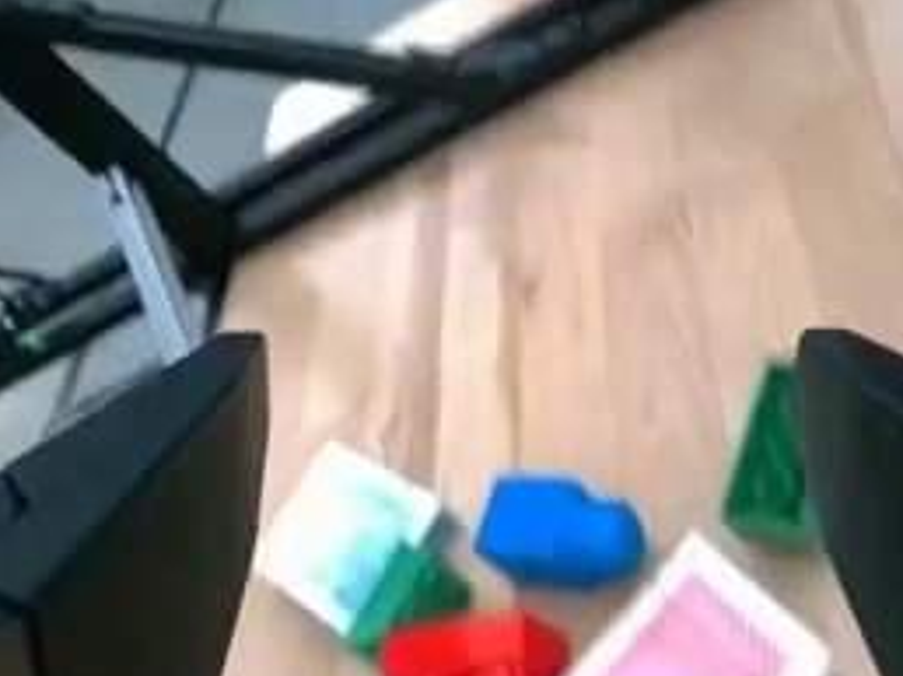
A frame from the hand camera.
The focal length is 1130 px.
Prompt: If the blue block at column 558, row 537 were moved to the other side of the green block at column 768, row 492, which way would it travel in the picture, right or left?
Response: Right

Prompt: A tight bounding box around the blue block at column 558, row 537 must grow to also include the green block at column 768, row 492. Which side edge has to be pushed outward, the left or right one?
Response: Right

